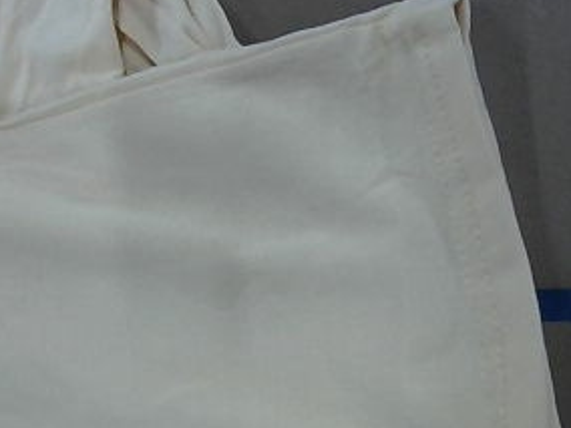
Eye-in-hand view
From where this photo was taken, how far away is point (310,250)? Report lengths in centimetres. Tell me briefly.
I'd say 29.3cm.
What is the distance between the camera and point (537,109)? Report lengths in centimetres. Tell me briefly.
27.6cm, roughly.
Give the depth of point (262,49) relative to the camera. Report lengths in centimetres. Tell me briefly.
I'd estimate 30.0cm.
camera to point (198,191) distance pls
Report lengths in centimetres. Tell me briefly.
About 30.8cm.
Can you tell me whether point (27,242) or point (517,51) is closer to the camera? Tell me briefly.
Should be point (517,51).
What depth would a depth sensor at the camera report for point (198,189)? Report lengths in centimetres. Tell me briefly.
Close to 30.8cm.
What's the straight distance from point (198,191) over to point (262,49)? Report lengths in centimetres. Tell me briefly.
I get 5.1cm.
